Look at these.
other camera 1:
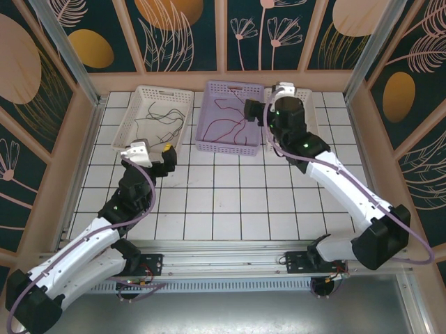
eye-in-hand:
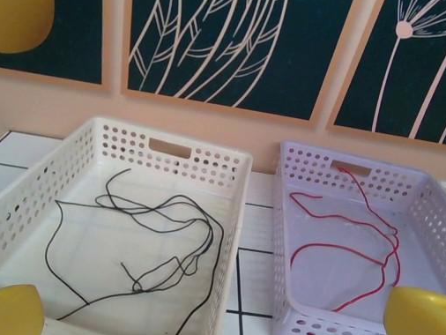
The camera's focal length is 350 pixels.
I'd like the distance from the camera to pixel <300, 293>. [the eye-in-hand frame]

roughly 421 millimetres

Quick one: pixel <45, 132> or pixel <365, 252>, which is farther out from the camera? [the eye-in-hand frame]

pixel <45, 132>

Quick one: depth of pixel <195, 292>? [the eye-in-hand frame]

roughly 392 millimetres

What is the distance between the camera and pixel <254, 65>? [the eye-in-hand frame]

roughly 548 millimetres

